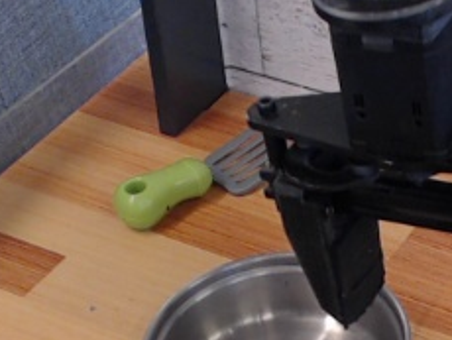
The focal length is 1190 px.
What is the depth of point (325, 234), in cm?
33.6
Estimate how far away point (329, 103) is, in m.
0.330
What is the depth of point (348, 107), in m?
0.304
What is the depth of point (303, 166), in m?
0.333
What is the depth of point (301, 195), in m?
0.329
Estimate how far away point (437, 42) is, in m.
0.283
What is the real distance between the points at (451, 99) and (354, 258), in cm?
7.2
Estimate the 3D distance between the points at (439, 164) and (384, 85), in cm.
2.4
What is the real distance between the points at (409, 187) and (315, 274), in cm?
4.2
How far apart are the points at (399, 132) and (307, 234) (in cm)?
5.0
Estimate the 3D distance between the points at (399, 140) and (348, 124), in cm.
1.5
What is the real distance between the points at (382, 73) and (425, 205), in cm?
4.4
